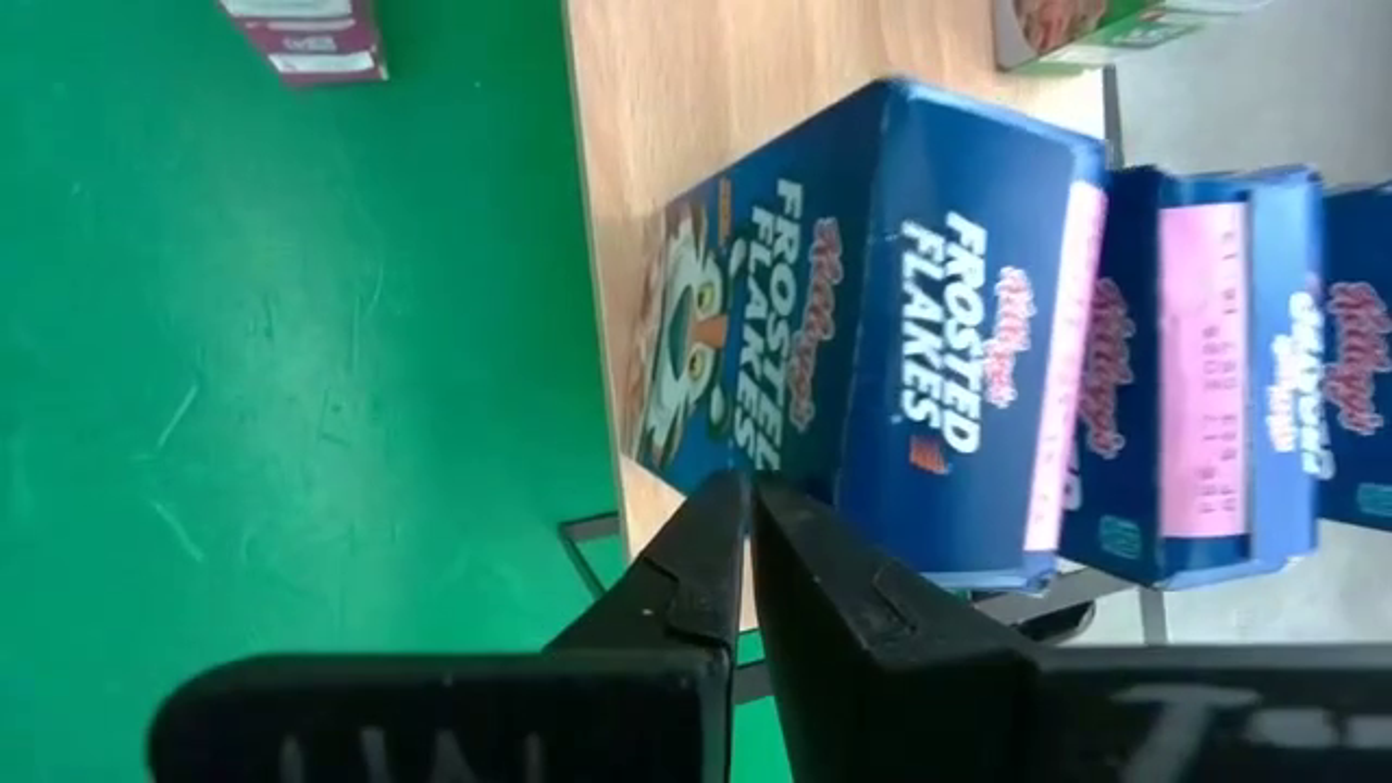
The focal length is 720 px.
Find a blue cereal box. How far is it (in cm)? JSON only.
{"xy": [1197, 460], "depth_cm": 11.9}
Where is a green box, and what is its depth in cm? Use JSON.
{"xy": [1060, 35], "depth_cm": 22.0}
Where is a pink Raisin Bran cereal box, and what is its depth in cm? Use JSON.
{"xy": [316, 40], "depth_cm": 26.1}
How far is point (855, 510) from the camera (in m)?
0.10
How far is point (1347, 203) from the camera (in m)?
0.15
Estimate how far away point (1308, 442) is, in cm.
12.3
